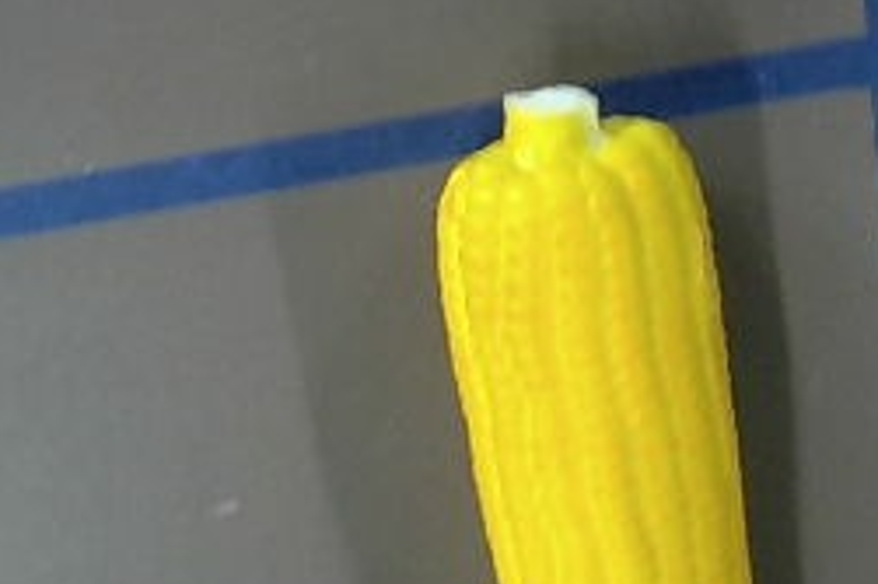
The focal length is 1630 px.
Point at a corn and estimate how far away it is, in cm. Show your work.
Position in the image: (575, 239)
Opposite edges: (494, 568), (743, 530)
Span in pixels = sqrt((743 - 494)^2 + (568 - 530)^2) = 252 px
Physical span: about 4.6 cm
Distance from the camera = focal length * physical span / span in pixels = 1630 * 4.6 / 252 = 29.8 cm
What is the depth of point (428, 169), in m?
0.321
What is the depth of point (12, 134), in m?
0.318
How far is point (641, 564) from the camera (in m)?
0.291
